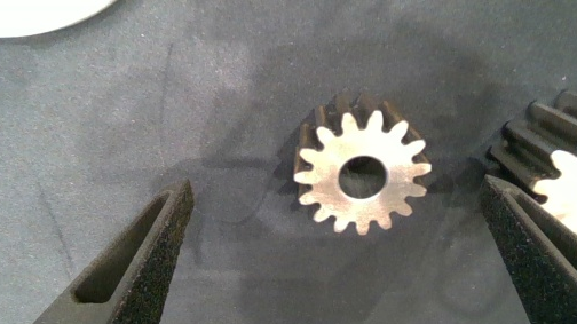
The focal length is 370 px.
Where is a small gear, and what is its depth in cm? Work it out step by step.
Position in the image: (373, 139)
Opposite edges: (297, 157), (428, 172)
Span in the image = sqrt((428 - 297)**2 + (172 - 157)**2) = 132 px
True span ~ 3.9 cm
Distance from the camera = focal length * true span / span in the image = 370 * 3.9 / 132 = 10.9 cm
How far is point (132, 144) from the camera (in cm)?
13.5
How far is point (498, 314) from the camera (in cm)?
17.6
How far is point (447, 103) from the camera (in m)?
0.127
